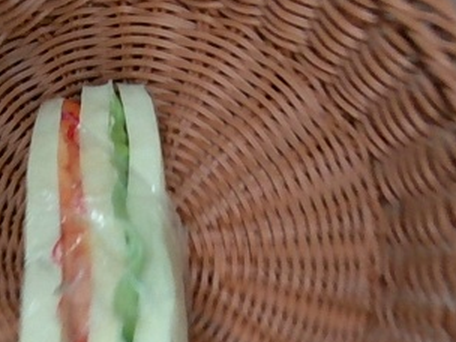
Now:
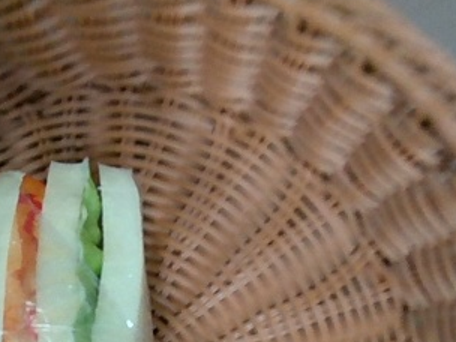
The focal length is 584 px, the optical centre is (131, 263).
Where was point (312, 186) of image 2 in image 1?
[286, 69]
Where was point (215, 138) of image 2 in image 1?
[198, 34]
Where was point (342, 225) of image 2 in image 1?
[312, 96]
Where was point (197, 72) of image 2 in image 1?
out of view
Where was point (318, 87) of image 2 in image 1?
out of view
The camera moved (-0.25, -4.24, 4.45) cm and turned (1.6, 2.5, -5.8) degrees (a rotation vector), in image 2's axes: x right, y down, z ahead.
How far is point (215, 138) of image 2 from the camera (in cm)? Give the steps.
Match in image 1: (198, 34)
Lens distortion: small
Corrected for the turn = (198, 34) rotated by (-1.6, -2.5, 5.8) degrees = (193, 60)
Shift in y = 60 - 138 = -78 px
Pixels from centre = 60 - 263 = -203 px
Depth = (focal length * move down - pixels from centre * move ahead) / shift = (584 * (-4.24) - (-203) * 4.45) / (-78) = (-2476.16 - (-903.35)) / (-78) = -1572.81 / (-78) = 20.2 cm
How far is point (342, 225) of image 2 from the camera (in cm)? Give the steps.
Match in image 1: (312, 96)
Lens distortion: small
Corrected for the turn = (312, 96) rotated by (-1.6, -2.5, 5.8) degrees = (298, 133)
Shift in y = 133 - 225 = -92 px
Pixels from centre = 133 - 263 = -130 px
Depth = (focal length * move down - pixels from centre * move ahead) / shift = (584 * (-4.24) - (-130) * 4.45) / (-92) = (-2476.16 - (-578.5)) / (-92) = -1897.66 / (-92) = 20.6 cm
